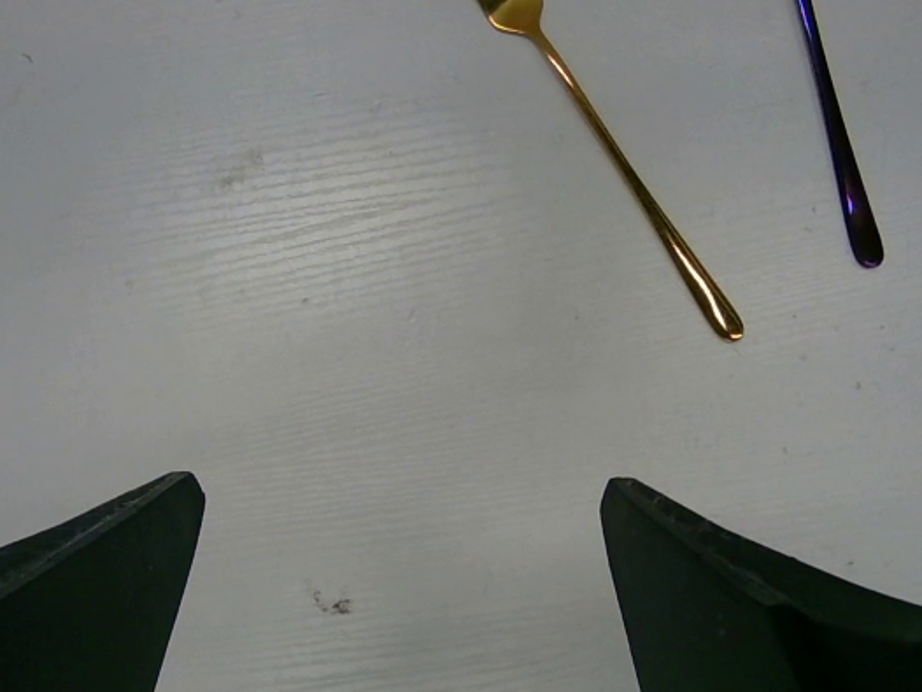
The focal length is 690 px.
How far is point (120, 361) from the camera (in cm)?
29.1
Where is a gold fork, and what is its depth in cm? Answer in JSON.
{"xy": [521, 16], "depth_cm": 27.7}
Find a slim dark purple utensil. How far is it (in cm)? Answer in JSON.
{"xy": [863, 233], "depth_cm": 27.4}
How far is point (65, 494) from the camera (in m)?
0.294
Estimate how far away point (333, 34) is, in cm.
28.1
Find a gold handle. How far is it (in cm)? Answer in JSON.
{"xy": [707, 295], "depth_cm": 27.8}
